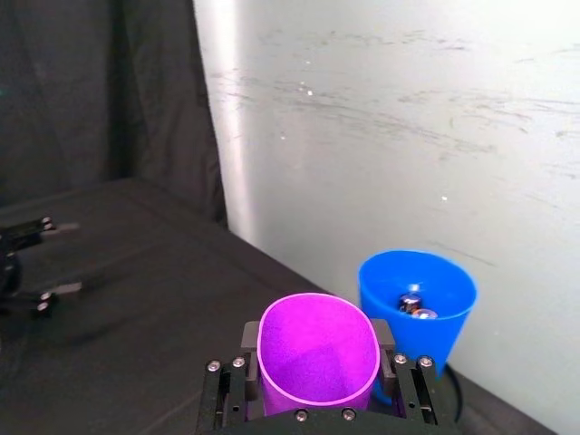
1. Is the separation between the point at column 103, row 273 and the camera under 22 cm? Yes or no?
No.
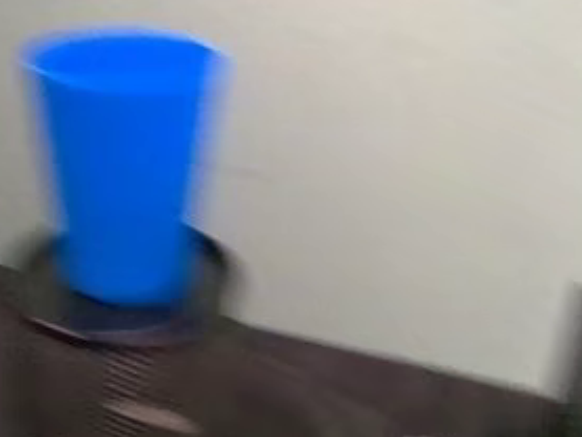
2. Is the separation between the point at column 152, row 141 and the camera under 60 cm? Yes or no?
Yes.
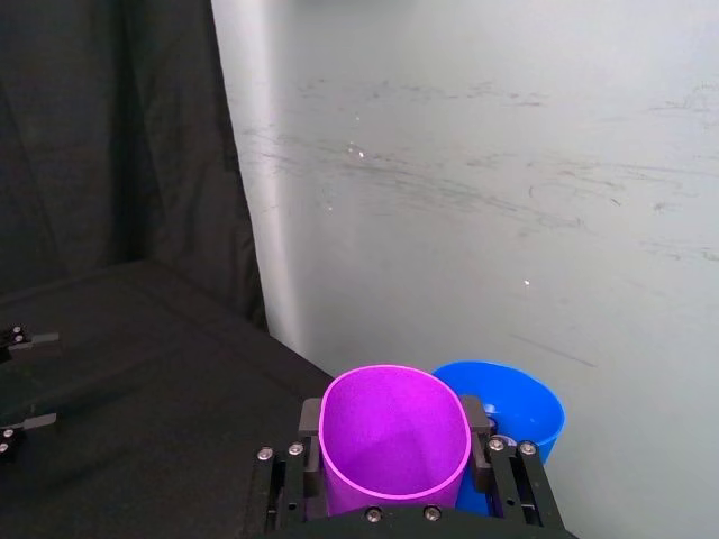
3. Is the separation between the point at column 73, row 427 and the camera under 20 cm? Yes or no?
No.
